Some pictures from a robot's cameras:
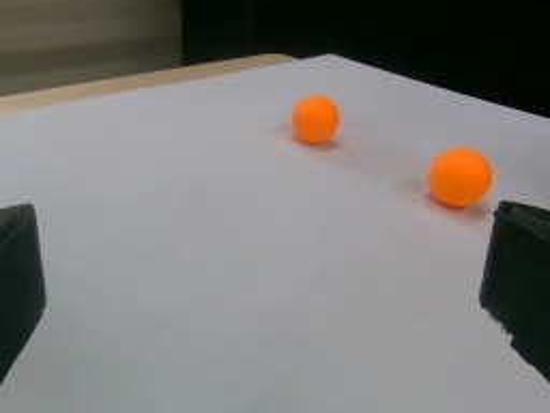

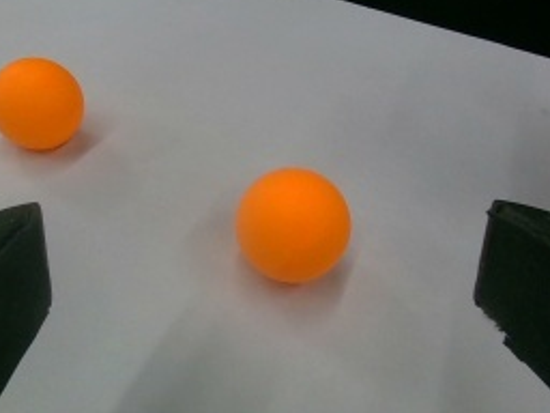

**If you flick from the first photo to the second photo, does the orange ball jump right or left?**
left

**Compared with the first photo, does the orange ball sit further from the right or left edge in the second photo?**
right

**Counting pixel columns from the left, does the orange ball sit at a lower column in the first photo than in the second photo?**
no

